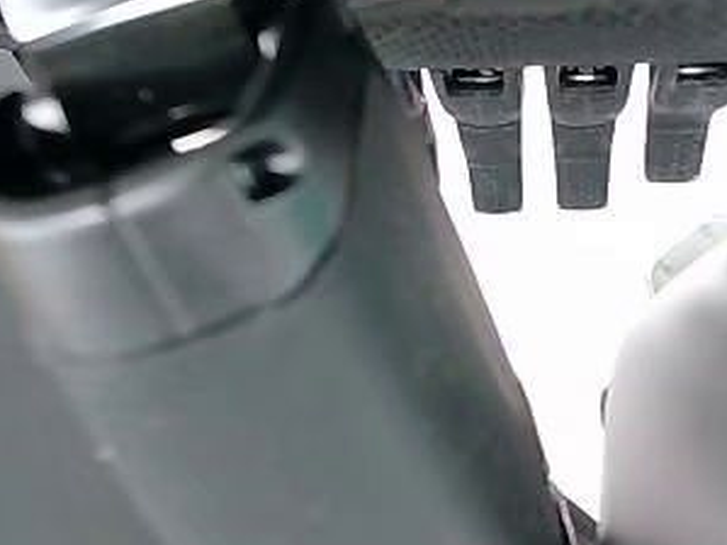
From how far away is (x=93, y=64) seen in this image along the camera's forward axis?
0.205ft

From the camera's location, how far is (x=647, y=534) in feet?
0.29

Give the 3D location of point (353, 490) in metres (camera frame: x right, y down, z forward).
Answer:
(-0.001, 0.020, 0.068)

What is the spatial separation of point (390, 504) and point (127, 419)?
24mm

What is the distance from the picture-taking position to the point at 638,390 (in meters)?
0.10

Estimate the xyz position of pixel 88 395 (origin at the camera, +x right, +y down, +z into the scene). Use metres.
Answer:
(-0.022, 0.010, 0.065)

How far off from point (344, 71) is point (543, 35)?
1.14 inches

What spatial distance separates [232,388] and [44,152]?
0.078ft

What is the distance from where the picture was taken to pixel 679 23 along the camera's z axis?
0.07 m

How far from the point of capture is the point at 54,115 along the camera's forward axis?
6.7cm

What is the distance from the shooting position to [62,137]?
67 millimetres

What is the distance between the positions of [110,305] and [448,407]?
0.03 meters

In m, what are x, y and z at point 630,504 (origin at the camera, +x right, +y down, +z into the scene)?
(0.035, 0.031, 0.093)

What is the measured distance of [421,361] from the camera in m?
0.07

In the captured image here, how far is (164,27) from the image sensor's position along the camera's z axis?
0.199 feet

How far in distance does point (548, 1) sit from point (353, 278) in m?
0.03

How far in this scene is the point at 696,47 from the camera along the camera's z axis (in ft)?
0.26
